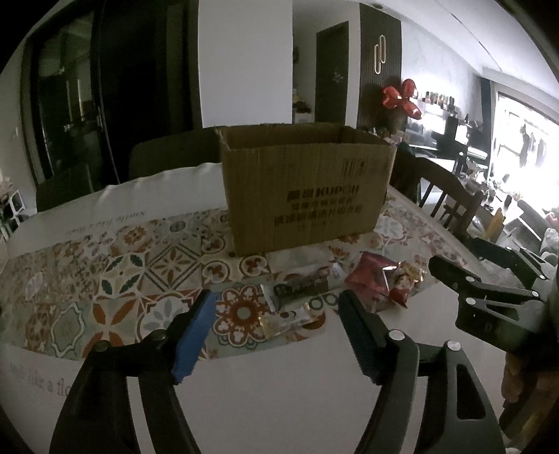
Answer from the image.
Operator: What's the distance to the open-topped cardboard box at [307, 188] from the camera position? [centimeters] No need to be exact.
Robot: 25
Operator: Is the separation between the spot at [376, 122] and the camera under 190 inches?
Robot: Yes.
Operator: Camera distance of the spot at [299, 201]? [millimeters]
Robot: 260
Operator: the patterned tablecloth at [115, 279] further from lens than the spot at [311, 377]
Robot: Yes.
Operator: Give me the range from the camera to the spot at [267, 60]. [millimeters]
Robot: 1010
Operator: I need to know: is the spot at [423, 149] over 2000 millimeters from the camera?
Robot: Yes.
